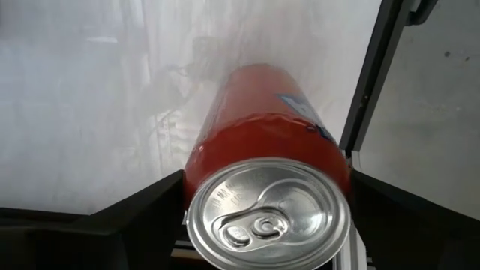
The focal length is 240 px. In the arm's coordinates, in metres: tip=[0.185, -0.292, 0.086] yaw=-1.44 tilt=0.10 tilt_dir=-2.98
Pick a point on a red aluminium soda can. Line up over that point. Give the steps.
Red aluminium soda can: pixel (267, 182)
Spot straight below the gripper: (264, 179)
Gap right in the picture ≈ -0.001 m
Gap up in the picture ≈ 0.013 m
Picture right, in the arm's axes = (cos(yaw), sin(yaw)) = (cos(-1.44), sin(-1.44)) = (0.130, -0.991)
Picture up, in the arm's axes = (-sin(yaw), cos(yaw)) = (0.991, 0.130)
Move = gap right × picture right + gap up × picture up = -0.001 × (0.130, -0.991) + 0.013 × (0.991, 0.130) = (0.013, 0.003) m
Goal = tip + move = (0.185, -0.292) + (0.013, 0.003) = (0.198, -0.289) m
Length of the move = √(0.013² + 0.003²) = 0.013 m
Lined up already (within 0.02 m)? 0.013 < 0.02, so yes
